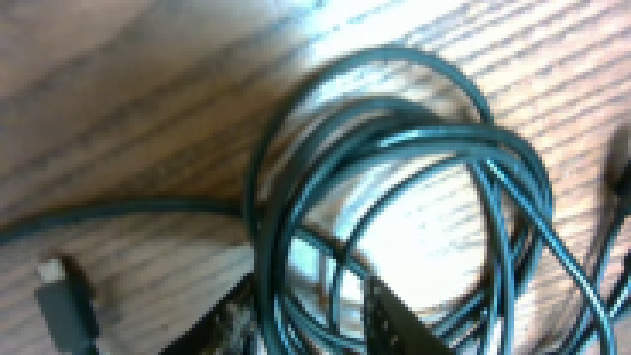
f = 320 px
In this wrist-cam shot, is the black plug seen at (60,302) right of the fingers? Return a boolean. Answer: False
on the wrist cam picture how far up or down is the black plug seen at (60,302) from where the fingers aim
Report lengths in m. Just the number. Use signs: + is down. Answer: 0.003
